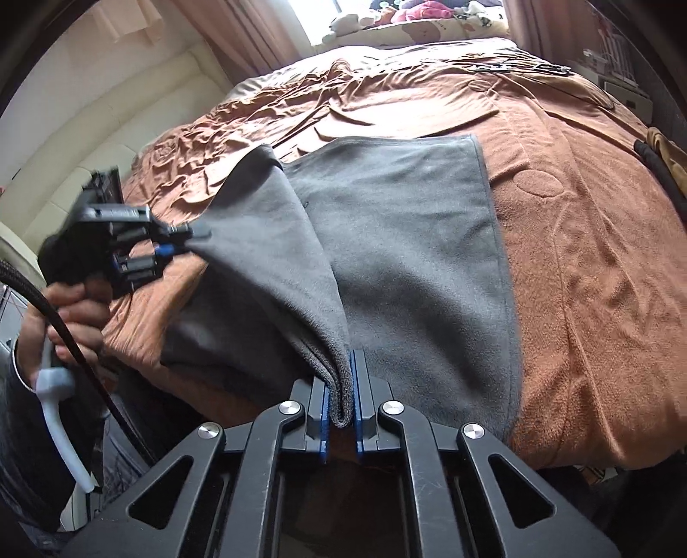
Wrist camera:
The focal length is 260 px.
I'm checking: pixel (481, 96) further than 20 cm from the camera?
Answer: Yep
Estimate the distance from the camera to the grey fleece garment at (408, 240). Use centimeters.
Answer: 21.7 cm
Can you tell how far the bed at (558, 266) is from the camera (centimeters)?
Answer: 18.4 cm
Quick one: depth of pixel (448, 197) (centimeters)?
Answer: 23.6 cm
Looking at this photo, what's the depth of pixel (216, 442) (centimeters)?
Answer: 6.2 cm
Distance of pixel (437, 146) from the lens (centimeters)?
Answer: 28.6 cm
is pixel (460, 315) closer than 30 cm to the camera
Answer: Yep
